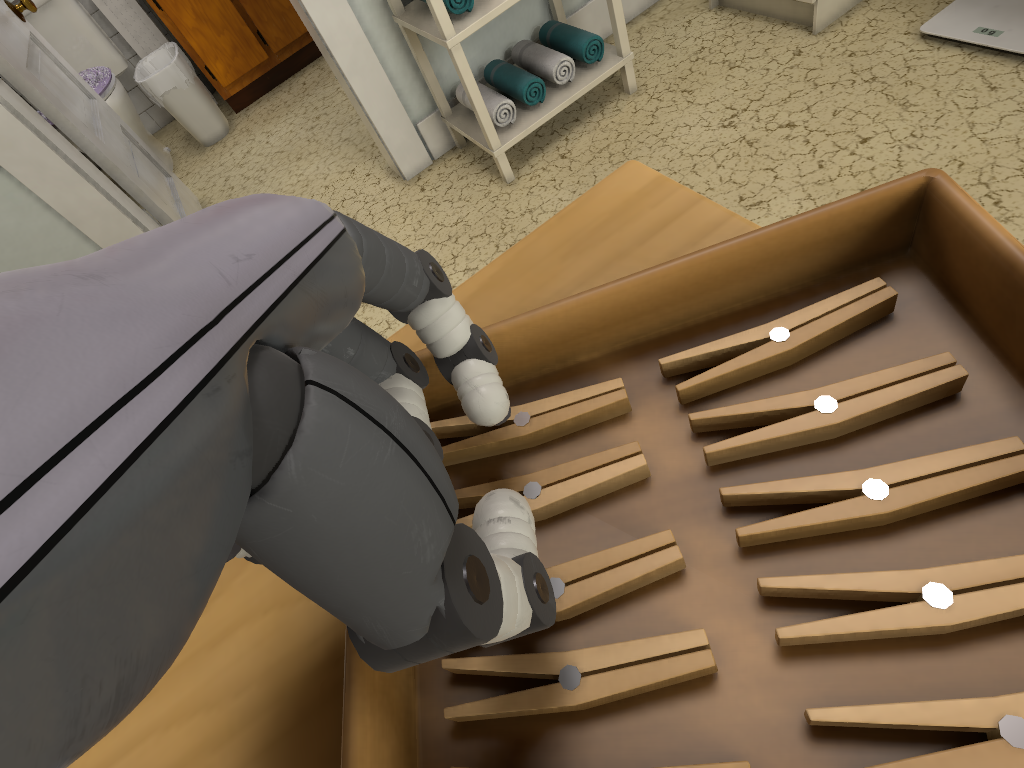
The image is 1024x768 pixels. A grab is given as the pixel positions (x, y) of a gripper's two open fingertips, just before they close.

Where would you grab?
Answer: [[510, 765], [520, 622]]

